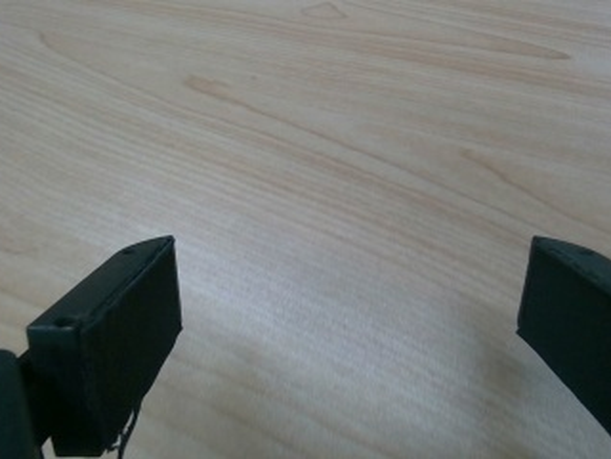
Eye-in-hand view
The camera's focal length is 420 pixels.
Question: What's the range from the camera to the spot at 111,408?
Answer: Depth: 0.067 m.

Question: What's the depth to the spot at 130,62?
Answer: Roughly 0.188 m.

Question: what depth is the spot at 610,64 at
Answer: Approximately 0.153 m.

Question: quick q: the spot at 50,121 under 0.3 m from the cam? Answer yes or no.
Answer: Yes

Question: Is the spot at 275,341 less than 0.05 m out from the lens? Answer yes or no.
Answer: No

Question: I'm wondering how far the spot at 111,408 is from the spot at 193,25.
Answer: About 0.179 m, straight-line.

Question: Depth to the spot at 193,25, please.
Answer: Its depth is about 0.194 m.

Question: Along the viewing direction, how far away is the spot at 60,427?
Answer: It's roughly 0.064 m from the lens.

